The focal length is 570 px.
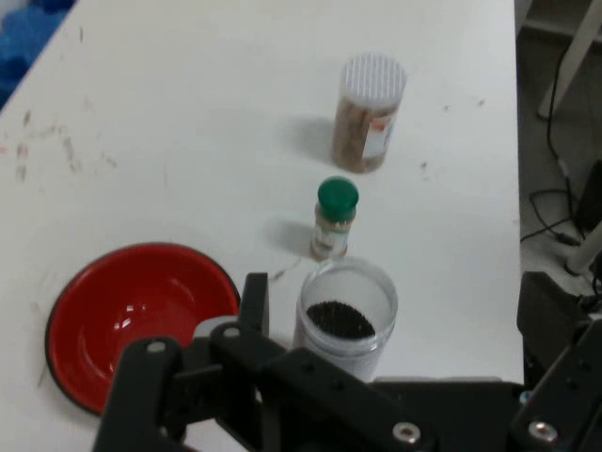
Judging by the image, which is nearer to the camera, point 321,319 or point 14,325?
point 321,319

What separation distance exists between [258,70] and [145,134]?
0.548 feet

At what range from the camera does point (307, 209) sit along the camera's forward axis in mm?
607

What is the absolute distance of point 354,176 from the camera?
0.635m

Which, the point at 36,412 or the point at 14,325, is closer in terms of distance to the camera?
the point at 36,412

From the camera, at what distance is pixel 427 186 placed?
0.631 m

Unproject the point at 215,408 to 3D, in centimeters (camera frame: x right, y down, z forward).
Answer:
(-2.0, 4.3, 13.5)

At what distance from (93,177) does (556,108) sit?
4.173ft

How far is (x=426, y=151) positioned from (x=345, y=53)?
184 mm

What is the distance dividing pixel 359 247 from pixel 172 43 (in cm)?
37.5

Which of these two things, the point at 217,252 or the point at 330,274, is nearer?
the point at 330,274

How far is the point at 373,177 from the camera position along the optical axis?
63.5 centimetres

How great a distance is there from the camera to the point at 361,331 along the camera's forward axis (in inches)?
14.38

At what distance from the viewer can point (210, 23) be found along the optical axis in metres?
0.764

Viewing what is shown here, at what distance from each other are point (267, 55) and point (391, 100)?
252 mm

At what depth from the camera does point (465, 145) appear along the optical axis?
2.189 ft

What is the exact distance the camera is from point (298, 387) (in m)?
0.108

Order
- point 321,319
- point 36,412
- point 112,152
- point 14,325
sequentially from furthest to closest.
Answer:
1. point 112,152
2. point 14,325
3. point 36,412
4. point 321,319

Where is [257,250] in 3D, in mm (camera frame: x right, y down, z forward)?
(-46, 26, 577)

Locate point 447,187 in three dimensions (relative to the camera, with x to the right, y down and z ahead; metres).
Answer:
(0.161, -0.042, 0.632)

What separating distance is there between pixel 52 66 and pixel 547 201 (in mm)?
1089

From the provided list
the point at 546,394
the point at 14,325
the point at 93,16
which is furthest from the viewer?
the point at 93,16

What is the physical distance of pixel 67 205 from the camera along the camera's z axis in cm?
59.6
